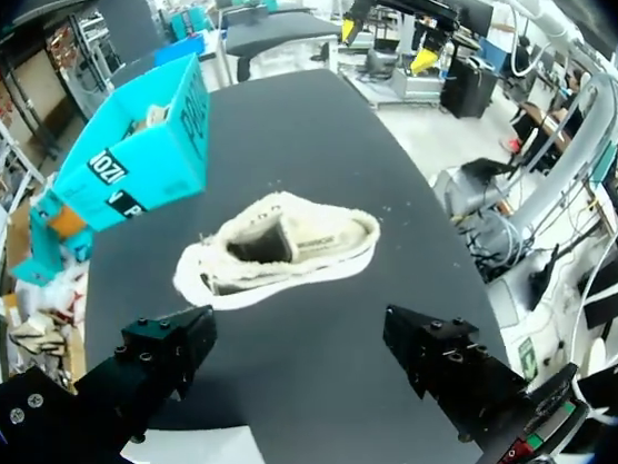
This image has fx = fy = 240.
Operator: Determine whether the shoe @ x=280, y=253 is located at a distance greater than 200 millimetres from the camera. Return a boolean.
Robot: true
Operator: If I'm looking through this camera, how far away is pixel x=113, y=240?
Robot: 342 millimetres
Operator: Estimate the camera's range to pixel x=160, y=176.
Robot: 317 millimetres
